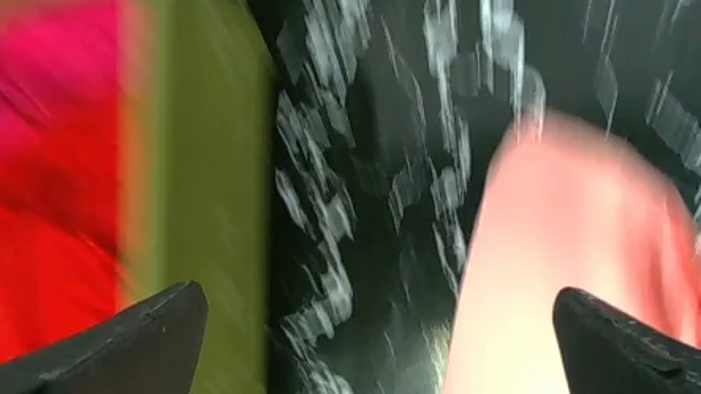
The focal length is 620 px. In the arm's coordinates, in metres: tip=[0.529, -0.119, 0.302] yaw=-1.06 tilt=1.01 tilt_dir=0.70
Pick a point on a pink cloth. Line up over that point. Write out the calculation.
Pink cloth: pixel (629, 241)
Spot straight below the gripper: (497, 301)
Gap right in the image ≈ 0.079 m
Gap up in the image ≈ 0.034 m
Image right, in the arm's axes = (cos(yaw), sin(yaw)) = (cos(-1.06), sin(-1.06)) = (0.489, -0.872)
Image up, in the arm's axes = (-sin(yaw), cos(yaw)) = (0.872, 0.489)
Move = gap right * image right + gap up * image up = 0.079 * (0.489, -0.872) + 0.034 * (0.872, 0.489) = (0.068, -0.052) m
Target = tip + move = (0.529, -0.119) + (0.068, -0.052) = (0.597, -0.171) m
Distance to move = sqrt(0.068^2 + (-0.052)^2) = 0.086 m
Already lined up (within 0.02 m)? 0.086 >= 0.02, so no
